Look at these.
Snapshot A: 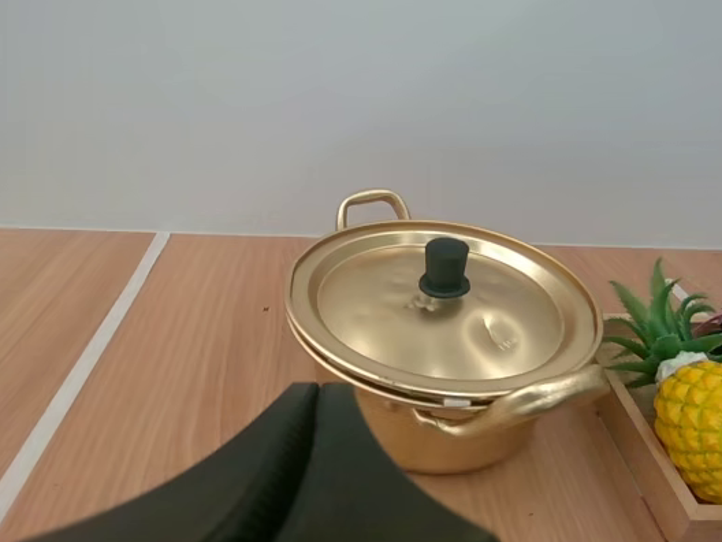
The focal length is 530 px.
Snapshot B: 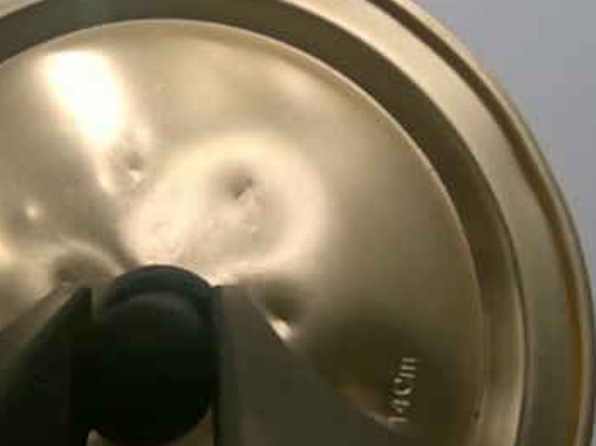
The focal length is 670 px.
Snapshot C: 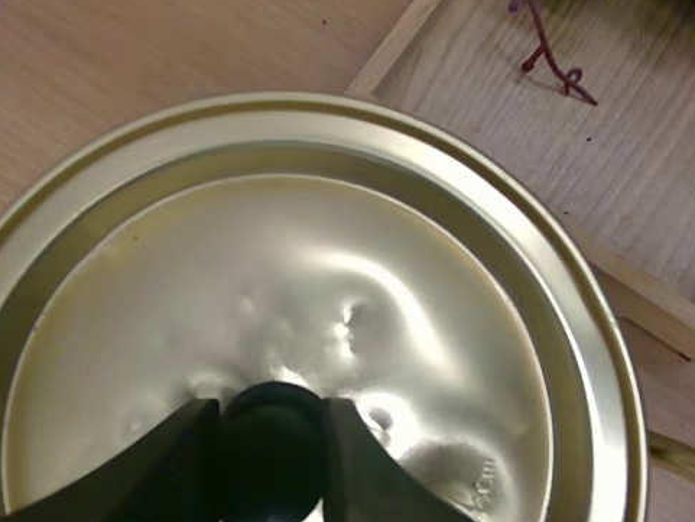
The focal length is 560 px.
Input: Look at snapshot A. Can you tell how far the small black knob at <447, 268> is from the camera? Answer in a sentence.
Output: Measured from the camera, the small black knob at <447, 268> is 27.3 cm away.
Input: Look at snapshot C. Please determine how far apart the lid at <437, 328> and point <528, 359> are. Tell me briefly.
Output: From the lid at <437, 328> to point <528, 359> it is 2.4 cm.
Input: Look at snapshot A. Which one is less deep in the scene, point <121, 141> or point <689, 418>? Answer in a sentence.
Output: Of point <121, 141> and point <689, 418>, the lower depth value goes to point <689, 418>.
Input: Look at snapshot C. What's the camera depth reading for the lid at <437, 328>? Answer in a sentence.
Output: As far as I can tell, the lid at <437, 328> is 14.0 cm from the camera.
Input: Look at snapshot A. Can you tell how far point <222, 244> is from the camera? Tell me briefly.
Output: Point <222, 244> lies at roughly 47.7 cm from the camera.
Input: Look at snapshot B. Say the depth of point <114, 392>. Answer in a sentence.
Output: Seen from the camera, point <114, 392> lies at a depth of 11.7 cm.
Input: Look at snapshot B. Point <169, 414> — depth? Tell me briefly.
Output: Point <169, 414> has a depth from the camera of 11.9 cm.
